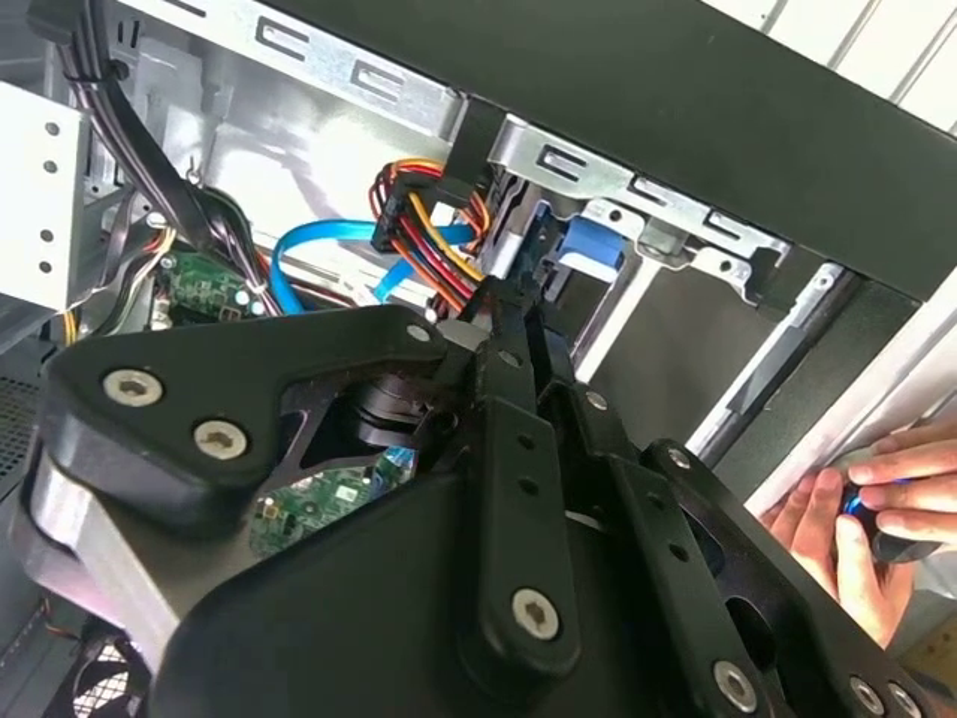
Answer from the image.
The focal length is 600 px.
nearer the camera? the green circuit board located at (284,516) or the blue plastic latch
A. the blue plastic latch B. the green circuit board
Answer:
A.
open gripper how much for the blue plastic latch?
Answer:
1.7cm.
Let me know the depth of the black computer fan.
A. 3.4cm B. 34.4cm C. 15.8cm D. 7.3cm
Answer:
B.
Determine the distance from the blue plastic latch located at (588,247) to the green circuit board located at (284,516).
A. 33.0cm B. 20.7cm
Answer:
A.
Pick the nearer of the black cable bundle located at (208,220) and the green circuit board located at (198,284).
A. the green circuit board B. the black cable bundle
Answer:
B.
